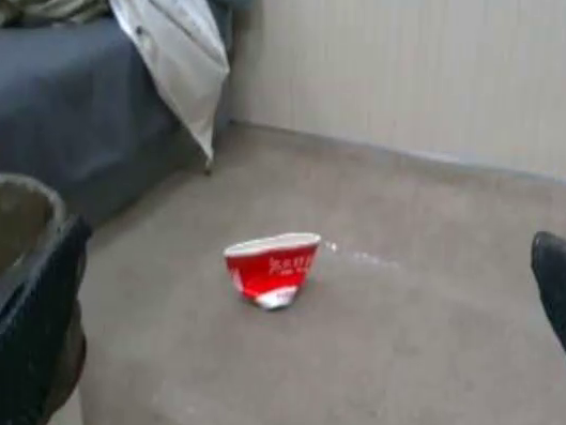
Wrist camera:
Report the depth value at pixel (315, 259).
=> 96.2 cm
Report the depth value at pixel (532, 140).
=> 118.9 cm
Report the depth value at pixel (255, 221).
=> 107.7 cm
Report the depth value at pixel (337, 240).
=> 101.2 cm
